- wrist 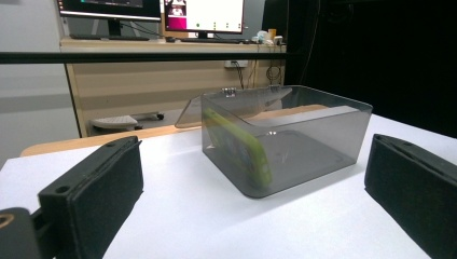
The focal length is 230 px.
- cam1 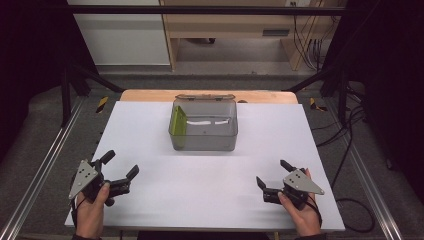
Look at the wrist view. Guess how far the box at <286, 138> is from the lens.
27.6cm.

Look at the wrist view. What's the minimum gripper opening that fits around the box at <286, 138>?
25.7cm.

